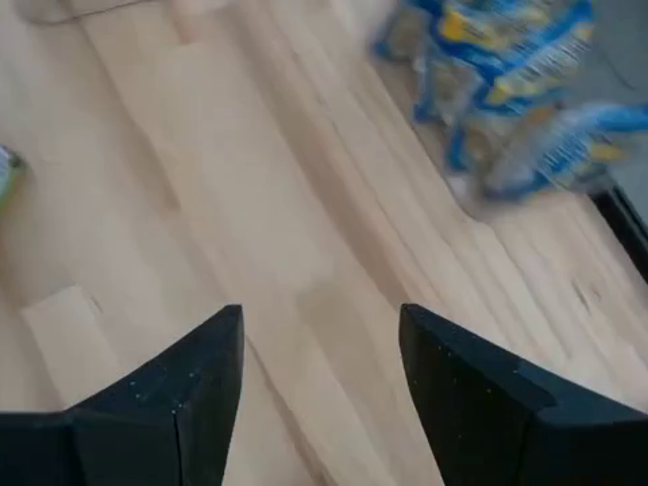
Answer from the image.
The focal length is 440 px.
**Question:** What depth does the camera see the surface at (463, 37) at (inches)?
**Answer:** 15.3in from the camera.

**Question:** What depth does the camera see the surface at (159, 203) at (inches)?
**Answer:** 13.4in from the camera.

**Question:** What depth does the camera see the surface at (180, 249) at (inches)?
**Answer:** 13.2in from the camera.

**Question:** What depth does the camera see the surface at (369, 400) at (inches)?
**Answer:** 13.9in from the camera.

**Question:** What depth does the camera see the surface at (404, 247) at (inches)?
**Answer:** 15.7in from the camera.

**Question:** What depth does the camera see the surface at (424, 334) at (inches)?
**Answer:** 3.6in from the camera.

